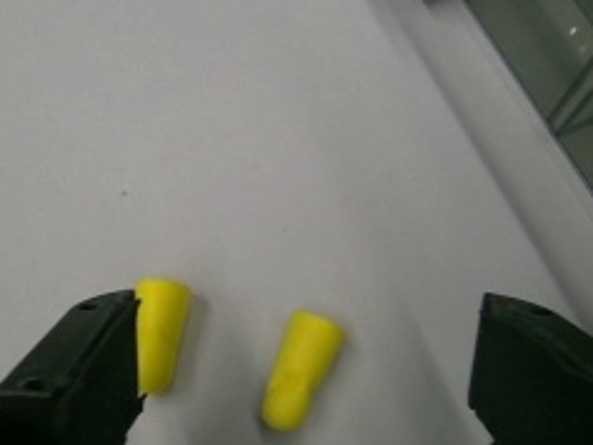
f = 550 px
The small yellow earplug seen at 314,341 has a depth from the camera of 112 mm.
At full length, the small yellow earplug seen at 314,341 measures close to 25 mm.
